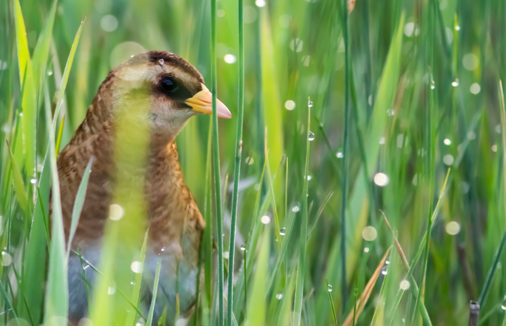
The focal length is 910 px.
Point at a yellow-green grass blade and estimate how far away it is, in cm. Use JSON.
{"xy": [66, 73], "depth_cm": 36.1}
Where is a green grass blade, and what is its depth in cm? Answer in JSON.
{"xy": [79, 205], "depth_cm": 33.7}
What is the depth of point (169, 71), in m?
0.425
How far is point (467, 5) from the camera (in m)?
0.523
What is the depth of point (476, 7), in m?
0.530
